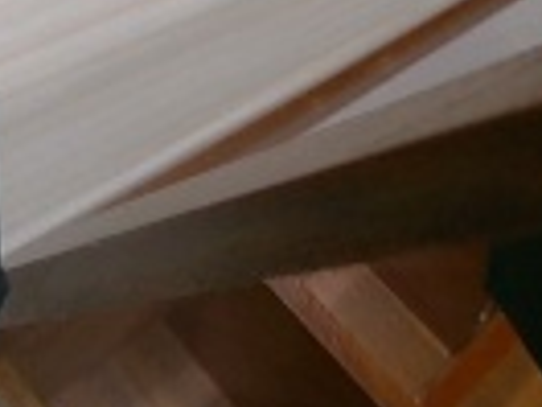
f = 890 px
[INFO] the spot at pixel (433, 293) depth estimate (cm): 27.8
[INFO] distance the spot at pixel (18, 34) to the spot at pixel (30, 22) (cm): 0.8
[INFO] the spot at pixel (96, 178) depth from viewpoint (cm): 26.4
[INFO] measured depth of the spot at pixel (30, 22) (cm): 28.9
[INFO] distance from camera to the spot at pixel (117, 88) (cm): 28.5
